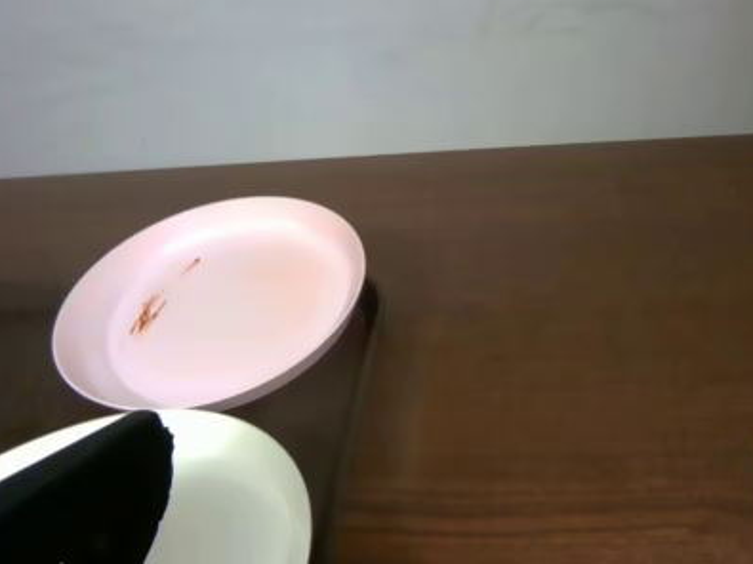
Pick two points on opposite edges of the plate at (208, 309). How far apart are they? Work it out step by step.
Actual span: about 18.1 cm
Edges: (63, 303), (353, 303)
Apparent span = 353 - 63 = 290 px
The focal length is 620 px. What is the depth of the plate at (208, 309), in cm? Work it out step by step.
Depth = focal length * actual span / apparent span = 620 * 18.1 / 290 = 38.7 cm
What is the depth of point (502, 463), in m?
0.294
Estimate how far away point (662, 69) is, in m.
0.589
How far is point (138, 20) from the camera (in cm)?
56.8
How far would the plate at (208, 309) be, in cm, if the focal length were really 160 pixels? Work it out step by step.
Depth = focal length * actual span / apparent span = 160 * 18.1 / 290 = 10.0 cm
